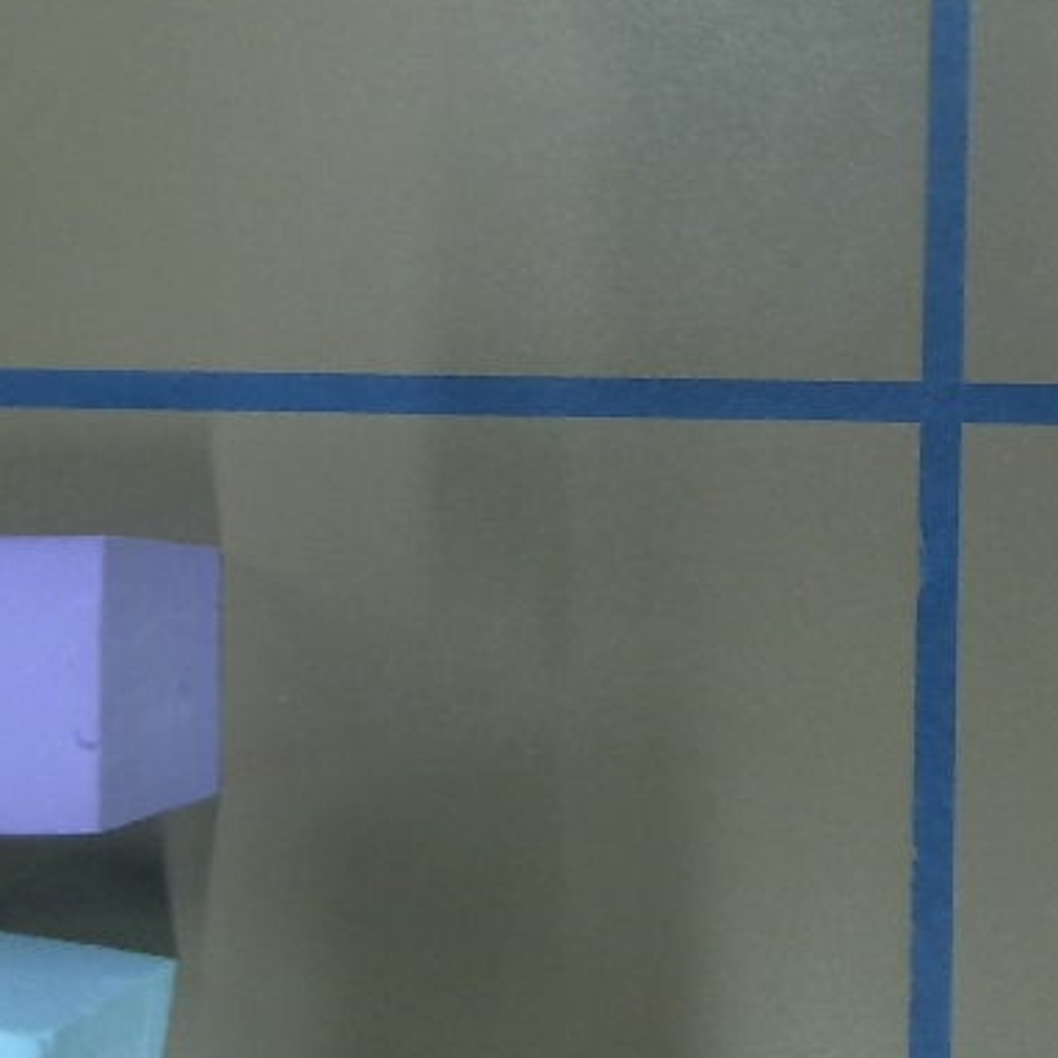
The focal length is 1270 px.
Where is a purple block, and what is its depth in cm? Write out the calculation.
Pixel: (9, 683)
Edge pixels: (15, 540), (15, 832)
Size in the image = 832 - 540 = 292 px
Actual size ≈ 5.9 cm
Depth = focal length × actual size / size in the image = 1270 × 5.9 / 292 = 25.7 cm
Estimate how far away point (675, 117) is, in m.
0.322
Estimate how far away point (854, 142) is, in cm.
31.9
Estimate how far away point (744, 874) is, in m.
0.307
